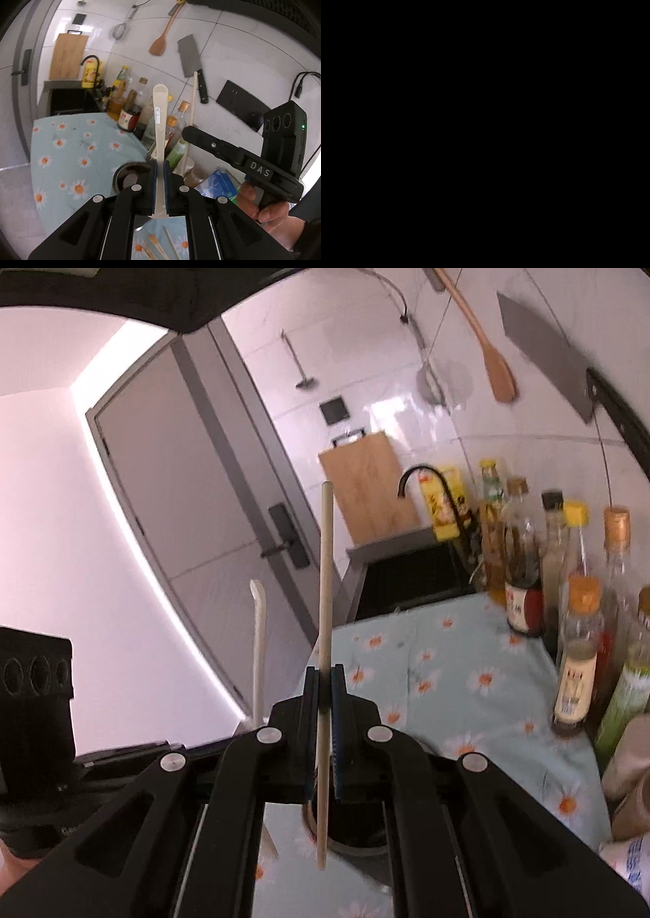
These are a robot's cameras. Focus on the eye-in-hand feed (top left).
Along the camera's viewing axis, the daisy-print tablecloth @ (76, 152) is 35.6cm out.
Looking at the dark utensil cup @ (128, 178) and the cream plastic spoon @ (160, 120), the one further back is the dark utensil cup.
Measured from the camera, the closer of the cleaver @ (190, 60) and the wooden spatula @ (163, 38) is the cleaver.
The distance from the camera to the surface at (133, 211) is 6.1cm.
